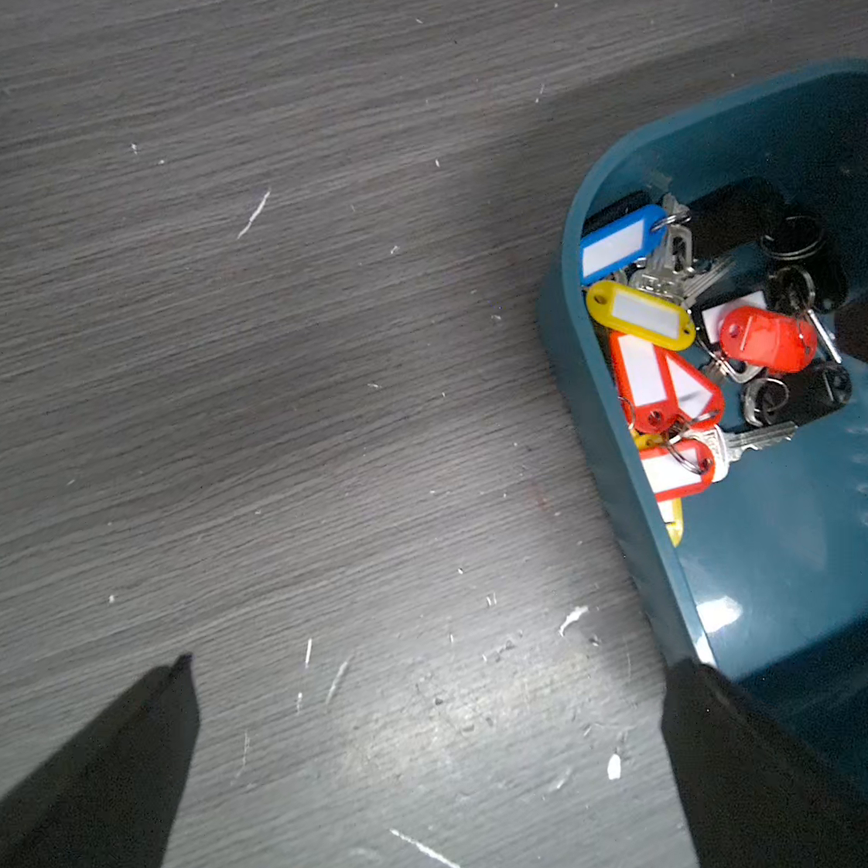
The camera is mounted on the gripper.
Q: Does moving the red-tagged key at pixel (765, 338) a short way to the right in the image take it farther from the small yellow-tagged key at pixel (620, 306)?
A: yes
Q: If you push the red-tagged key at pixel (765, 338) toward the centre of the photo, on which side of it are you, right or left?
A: right
